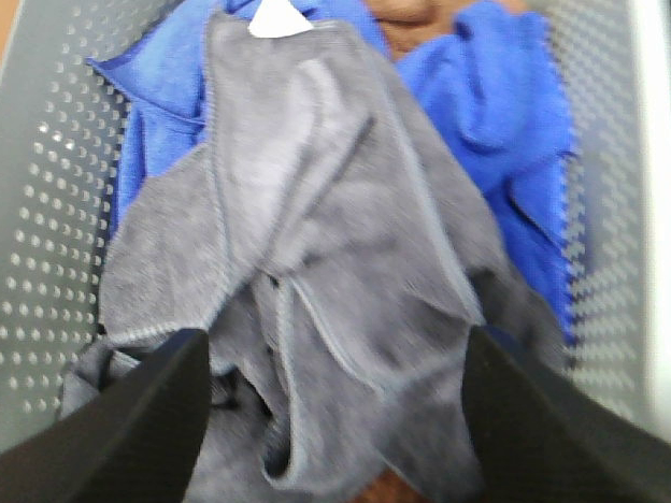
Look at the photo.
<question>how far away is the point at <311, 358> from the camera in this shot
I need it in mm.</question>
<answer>224</answer>
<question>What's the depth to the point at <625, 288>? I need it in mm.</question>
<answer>206</answer>
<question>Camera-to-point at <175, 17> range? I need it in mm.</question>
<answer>304</answer>
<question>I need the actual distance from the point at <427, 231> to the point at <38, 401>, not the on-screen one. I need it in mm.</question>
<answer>194</answer>
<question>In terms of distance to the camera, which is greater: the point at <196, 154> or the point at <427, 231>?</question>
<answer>point at <196, 154></answer>
